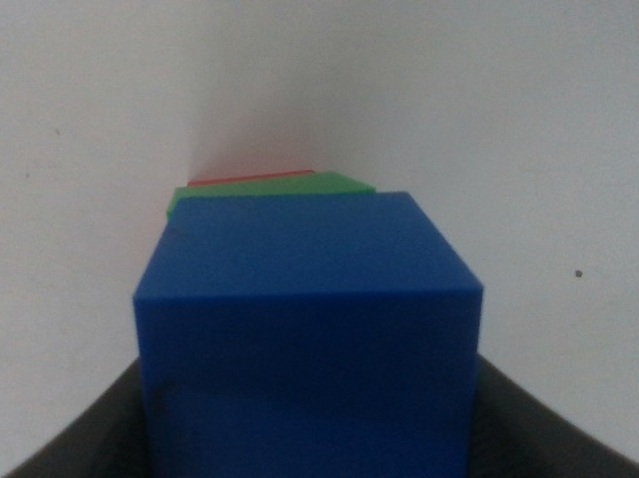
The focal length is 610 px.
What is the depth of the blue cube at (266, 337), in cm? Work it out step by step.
True size ≈ 5.6 cm
Edge pixels: (138, 337), (477, 337)
Size in the image = 477 − 138 = 339 px
Distance = focal length × true size ÷ size in the image = 610 × 5.6 ÷ 339 = 10.1 cm
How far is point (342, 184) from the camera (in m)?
0.235
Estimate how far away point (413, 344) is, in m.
0.102
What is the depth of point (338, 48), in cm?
23.8
